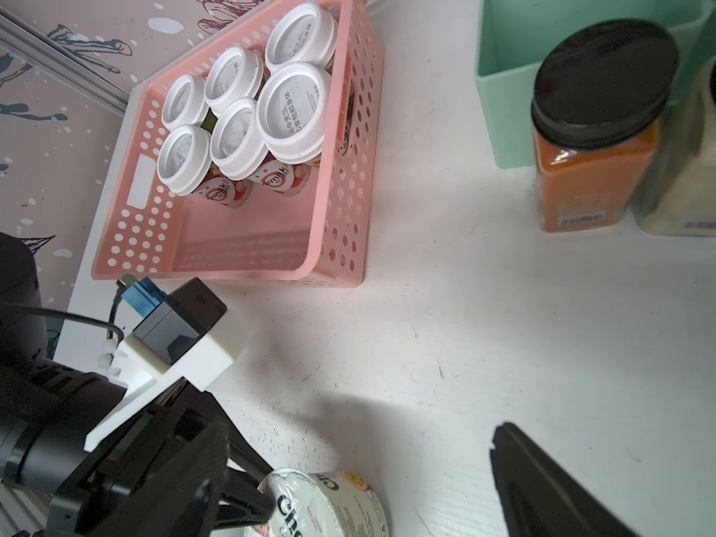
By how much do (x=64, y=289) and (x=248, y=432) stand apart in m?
0.604

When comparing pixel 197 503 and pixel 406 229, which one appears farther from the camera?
pixel 406 229

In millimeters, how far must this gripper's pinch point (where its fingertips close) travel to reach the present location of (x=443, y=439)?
137

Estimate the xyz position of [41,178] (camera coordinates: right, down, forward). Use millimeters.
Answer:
(-624, -165, 591)

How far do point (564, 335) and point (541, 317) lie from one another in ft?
0.050

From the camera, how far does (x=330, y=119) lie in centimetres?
21.1

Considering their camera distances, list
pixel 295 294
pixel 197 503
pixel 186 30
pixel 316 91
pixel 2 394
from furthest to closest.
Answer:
pixel 186 30, pixel 295 294, pixel 316 91, pixel 2 394, pixel 197 503

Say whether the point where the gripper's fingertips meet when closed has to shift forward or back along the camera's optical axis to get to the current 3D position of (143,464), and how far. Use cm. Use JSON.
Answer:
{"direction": "forward", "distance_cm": 5.2}

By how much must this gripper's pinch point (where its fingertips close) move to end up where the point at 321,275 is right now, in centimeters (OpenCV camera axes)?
(-2.6, -4.5, 11.2)

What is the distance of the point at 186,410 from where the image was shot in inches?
7.10

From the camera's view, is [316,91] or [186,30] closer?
[316,91]

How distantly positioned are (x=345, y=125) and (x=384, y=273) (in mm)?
112

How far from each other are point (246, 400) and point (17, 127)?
69.8 centimetres

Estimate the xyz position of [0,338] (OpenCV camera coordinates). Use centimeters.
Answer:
(-17.0, 3.1, 14.4)

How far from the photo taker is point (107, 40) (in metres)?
0.584

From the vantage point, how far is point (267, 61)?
265mm

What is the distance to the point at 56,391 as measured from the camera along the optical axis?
0.549 feet

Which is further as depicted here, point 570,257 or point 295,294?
point 295,294

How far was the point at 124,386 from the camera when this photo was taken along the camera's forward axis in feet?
0.610

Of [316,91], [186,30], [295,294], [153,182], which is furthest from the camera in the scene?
[186,30]

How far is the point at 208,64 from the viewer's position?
1.206 ft

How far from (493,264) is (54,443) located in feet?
0.899

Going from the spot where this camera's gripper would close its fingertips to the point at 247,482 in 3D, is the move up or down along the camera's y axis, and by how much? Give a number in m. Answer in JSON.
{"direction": "down", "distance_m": 0.070}

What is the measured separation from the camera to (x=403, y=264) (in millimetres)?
249

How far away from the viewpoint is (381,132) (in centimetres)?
29.0

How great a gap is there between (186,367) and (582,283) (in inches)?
9.04

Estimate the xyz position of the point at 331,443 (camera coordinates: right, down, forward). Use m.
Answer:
(-0.021, 0.132, 0.245)
